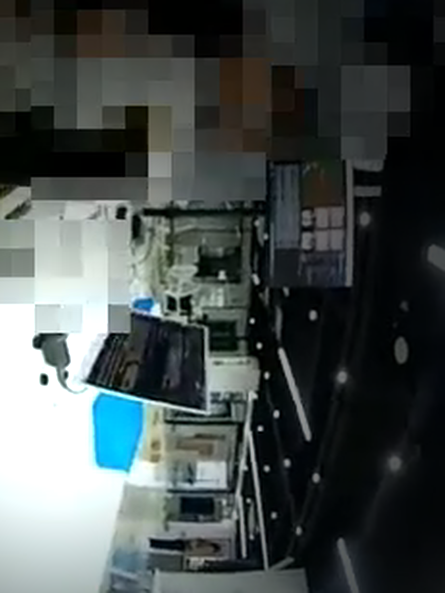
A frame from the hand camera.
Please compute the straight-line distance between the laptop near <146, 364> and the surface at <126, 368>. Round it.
About 5 cm.

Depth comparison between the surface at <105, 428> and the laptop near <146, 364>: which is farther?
It would be the surface at <105, 428>.

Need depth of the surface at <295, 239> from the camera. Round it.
160 cm.

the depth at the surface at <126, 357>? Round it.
Close to 81 cm.

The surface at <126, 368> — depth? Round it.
The depth is 77 cm.

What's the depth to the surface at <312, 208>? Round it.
Somewhere near 157 cm.

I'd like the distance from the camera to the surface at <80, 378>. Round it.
About 70 cm from the camera.

